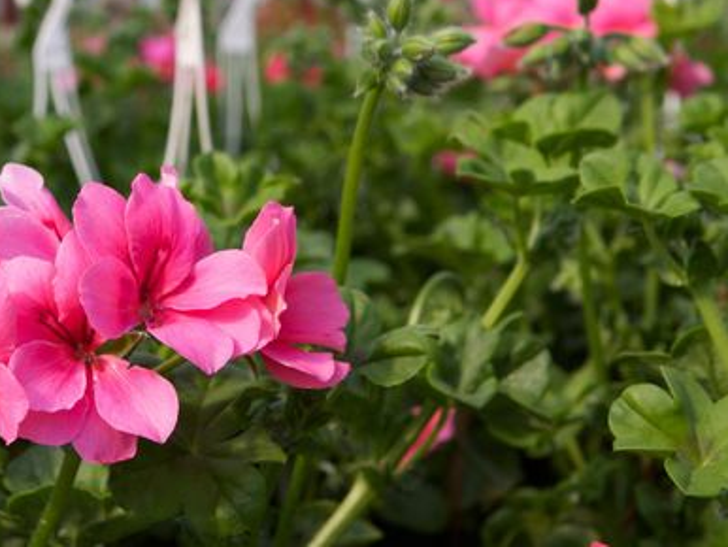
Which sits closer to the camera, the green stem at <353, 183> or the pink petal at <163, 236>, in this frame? The pink petal.
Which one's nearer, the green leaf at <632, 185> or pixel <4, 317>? Pixel <4, 317>.
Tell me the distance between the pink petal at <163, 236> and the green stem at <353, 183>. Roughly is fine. 9 cm.
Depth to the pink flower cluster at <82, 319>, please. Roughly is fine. 50 cm.
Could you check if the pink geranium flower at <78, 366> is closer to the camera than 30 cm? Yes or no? No.
